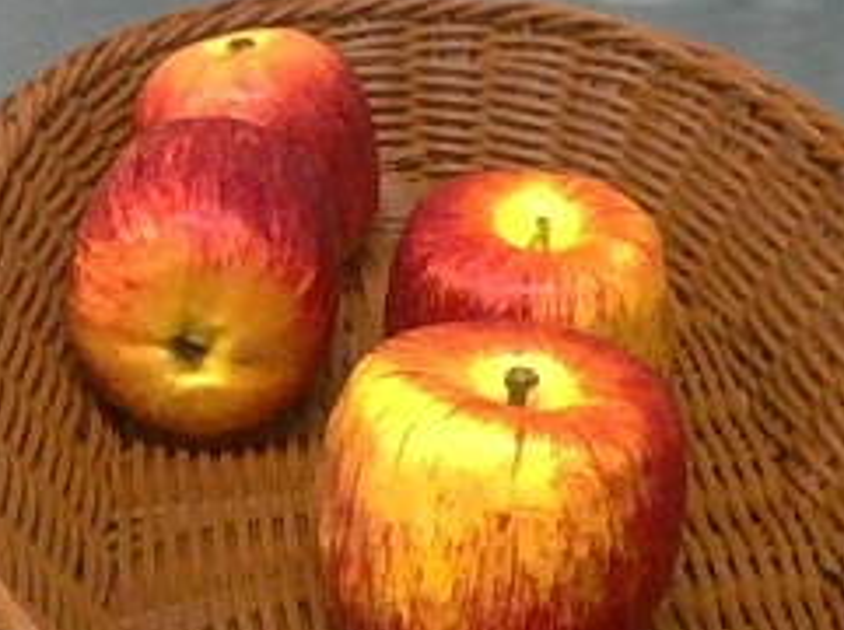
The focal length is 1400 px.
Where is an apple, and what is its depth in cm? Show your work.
Location: (502, 498)
Edges: (320, 514), (684, 514)
Apparent size = 684 − 320 = 364 px
True size ≈ 6.3 cm
Depth = focal length × true size ÷ apparent size = 1400 × 6.3 ÷ 364 = 24.2 cm
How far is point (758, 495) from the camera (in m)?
0.332
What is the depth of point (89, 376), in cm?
33.1
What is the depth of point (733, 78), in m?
0.408
